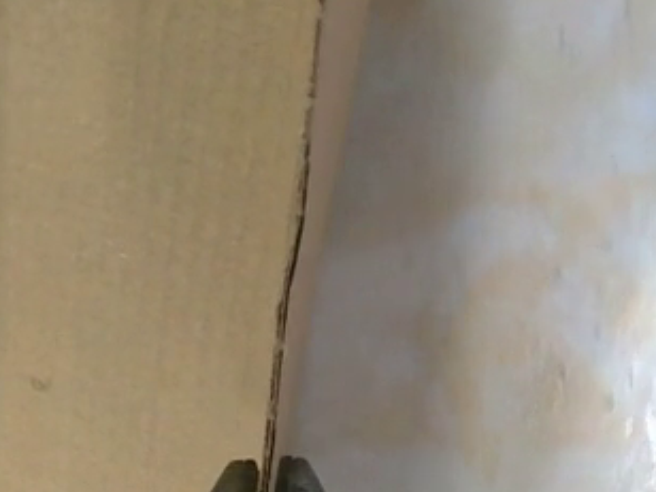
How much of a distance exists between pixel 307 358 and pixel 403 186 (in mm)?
39

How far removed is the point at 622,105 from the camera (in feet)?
0.544

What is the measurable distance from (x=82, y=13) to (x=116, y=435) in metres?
0.082

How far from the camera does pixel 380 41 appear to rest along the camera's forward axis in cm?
17.2

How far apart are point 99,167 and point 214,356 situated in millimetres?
42

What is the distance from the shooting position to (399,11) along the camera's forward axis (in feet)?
0.561

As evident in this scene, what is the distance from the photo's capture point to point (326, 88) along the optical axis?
17.0 cm

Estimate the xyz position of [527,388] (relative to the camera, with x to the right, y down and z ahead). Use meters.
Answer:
(0.038, 0.027, 0.174)

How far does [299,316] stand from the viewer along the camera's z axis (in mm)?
178

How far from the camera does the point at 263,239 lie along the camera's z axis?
174mm

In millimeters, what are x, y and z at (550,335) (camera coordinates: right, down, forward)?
(41, 17, 173)

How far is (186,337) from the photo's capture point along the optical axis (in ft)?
0.589

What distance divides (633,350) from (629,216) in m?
0.025

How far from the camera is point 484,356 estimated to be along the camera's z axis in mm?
175

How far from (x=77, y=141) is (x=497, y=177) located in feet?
0.256

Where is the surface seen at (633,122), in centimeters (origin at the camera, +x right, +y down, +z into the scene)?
(5.3, -2.1, 16.6)

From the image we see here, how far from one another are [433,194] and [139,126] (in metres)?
0.056

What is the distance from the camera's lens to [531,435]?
0.576 ft
